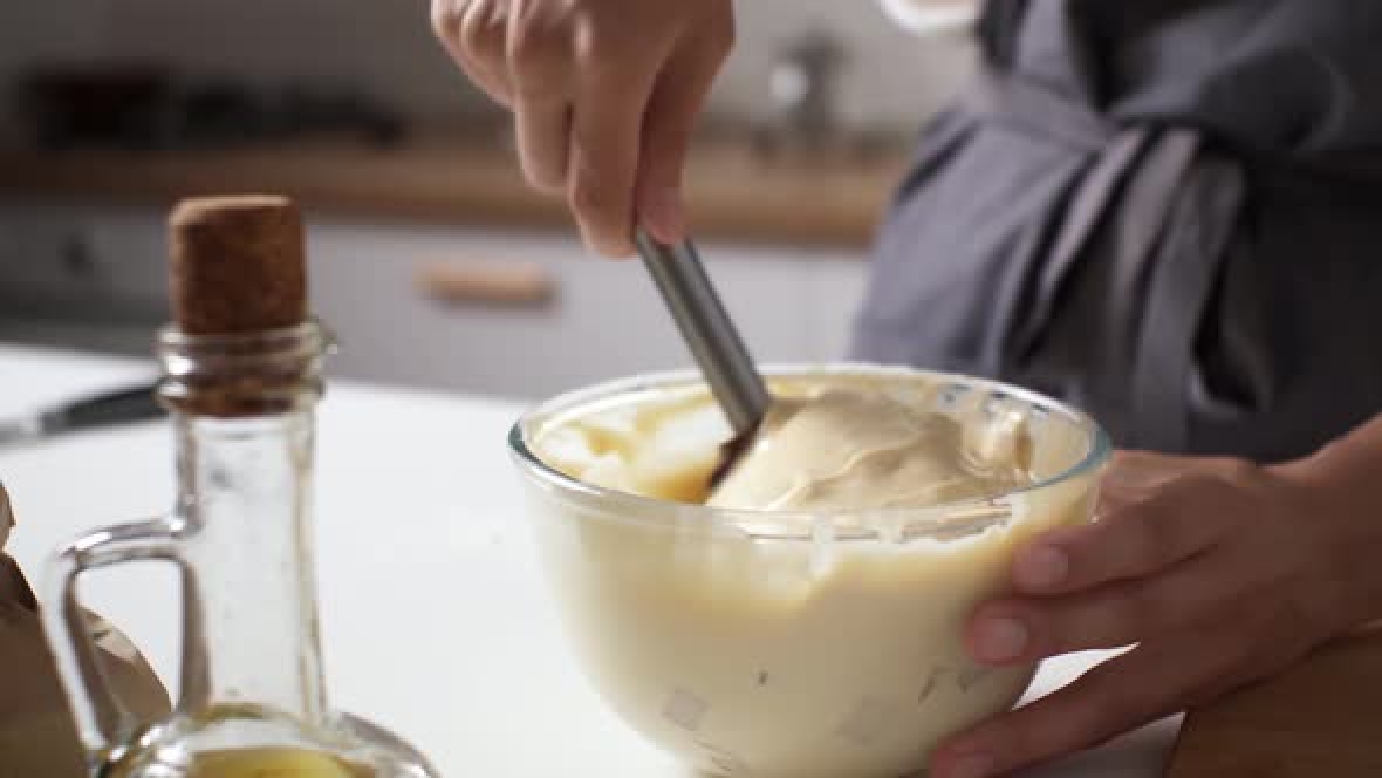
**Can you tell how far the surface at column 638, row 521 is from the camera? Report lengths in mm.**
629 mm from the camera.

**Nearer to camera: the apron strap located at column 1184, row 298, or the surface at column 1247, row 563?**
The surface at column 1247, row 563 is closer to the camera.

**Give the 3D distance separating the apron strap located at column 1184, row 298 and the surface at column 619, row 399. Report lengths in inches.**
Best guess: 16.5 in.

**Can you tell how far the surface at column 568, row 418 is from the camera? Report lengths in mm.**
About 738 mm.

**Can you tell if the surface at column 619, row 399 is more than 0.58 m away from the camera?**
yep

